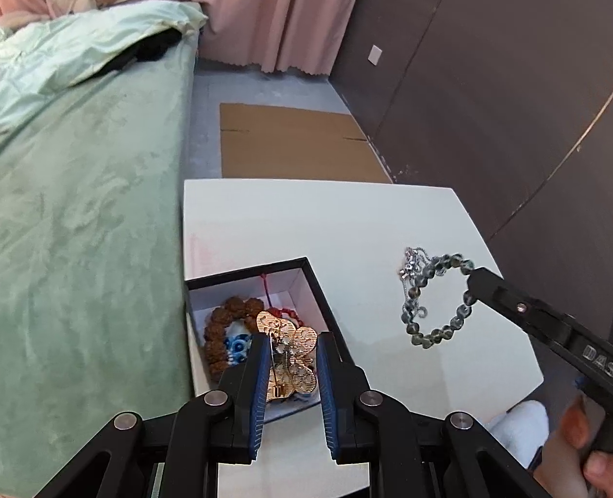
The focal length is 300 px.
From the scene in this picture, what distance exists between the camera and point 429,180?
3.284 ft

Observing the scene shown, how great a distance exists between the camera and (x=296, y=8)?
1162mm

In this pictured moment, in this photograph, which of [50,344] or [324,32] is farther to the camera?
[324,32]

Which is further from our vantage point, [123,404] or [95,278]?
[95,278]

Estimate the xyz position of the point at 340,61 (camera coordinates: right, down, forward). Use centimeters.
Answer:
(21.5, -110.8, 151.4)

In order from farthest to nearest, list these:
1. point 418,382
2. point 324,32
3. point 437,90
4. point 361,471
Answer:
point 324,32 > point 437,90 > point 418,382 > point 361,471

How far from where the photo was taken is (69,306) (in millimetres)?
215

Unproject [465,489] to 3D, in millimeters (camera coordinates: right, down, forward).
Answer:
(34, 49, 40)

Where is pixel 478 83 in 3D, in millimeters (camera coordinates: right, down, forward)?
(541, -522, 717)

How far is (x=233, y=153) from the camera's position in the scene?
1064 mm

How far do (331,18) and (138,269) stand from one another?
162.7 centimetres

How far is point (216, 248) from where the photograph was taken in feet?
0.977

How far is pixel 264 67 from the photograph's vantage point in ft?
4.720

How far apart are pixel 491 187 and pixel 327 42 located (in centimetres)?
124.6

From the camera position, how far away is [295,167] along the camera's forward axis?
109.6 cm

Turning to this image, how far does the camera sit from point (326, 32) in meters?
1.317

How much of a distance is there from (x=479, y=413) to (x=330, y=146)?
1.164 meters

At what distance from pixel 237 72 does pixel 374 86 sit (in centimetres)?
79.3

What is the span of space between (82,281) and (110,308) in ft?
0.151

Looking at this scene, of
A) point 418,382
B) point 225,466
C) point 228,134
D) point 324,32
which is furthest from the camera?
point 324,32

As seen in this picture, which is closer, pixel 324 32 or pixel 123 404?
pixel 123 404

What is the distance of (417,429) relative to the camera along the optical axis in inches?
2.57

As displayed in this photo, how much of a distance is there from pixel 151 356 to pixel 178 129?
35.5cm
